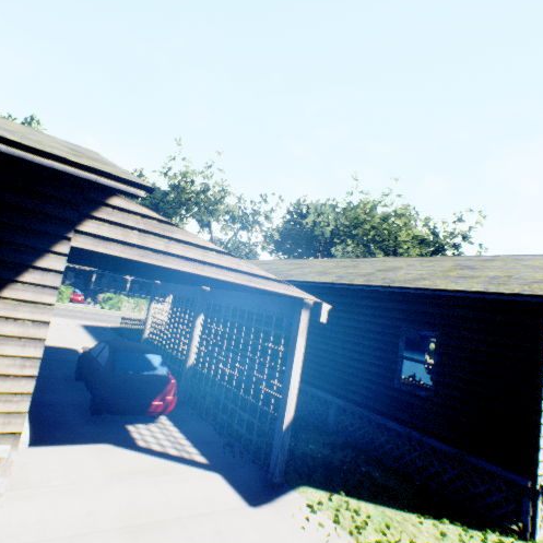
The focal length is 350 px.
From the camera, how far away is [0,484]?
4.28 meters

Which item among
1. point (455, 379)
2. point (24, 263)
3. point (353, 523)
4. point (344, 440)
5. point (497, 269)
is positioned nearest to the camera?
point (24, 263)

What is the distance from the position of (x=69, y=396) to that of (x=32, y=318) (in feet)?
20.8

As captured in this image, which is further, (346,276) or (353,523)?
(346,276)

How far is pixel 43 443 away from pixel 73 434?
0.70 m

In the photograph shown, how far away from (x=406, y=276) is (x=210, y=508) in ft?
24.5

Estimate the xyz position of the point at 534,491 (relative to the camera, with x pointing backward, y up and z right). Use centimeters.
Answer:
(-734, -418, 499)

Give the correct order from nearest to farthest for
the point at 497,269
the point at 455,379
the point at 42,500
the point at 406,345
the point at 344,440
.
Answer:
the point at 42,500
the point at 455,379
the point at 497,269
the point at 344,440
the point at 406,345

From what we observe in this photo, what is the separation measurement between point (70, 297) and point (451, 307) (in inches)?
1590

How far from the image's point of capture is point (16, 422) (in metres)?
4.28

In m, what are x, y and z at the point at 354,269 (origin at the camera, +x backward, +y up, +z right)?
(-13.39, 0.10, 3.05)

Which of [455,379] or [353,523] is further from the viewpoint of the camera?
[455,379]

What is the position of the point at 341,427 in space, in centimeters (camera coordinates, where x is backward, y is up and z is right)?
(-1203, -514, 226)

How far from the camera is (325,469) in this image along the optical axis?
8.34 m

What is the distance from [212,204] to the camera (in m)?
46.4

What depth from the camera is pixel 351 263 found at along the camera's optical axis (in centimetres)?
1567

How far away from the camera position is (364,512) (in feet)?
22.5

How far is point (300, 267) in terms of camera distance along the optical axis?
16437mm

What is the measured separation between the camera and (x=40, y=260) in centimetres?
438

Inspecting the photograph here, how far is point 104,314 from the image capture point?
33.6m

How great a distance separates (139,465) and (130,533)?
1.91m

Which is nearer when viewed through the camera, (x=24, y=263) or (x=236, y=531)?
(x=24, y=263)

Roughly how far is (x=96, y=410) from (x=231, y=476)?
376 centimetres
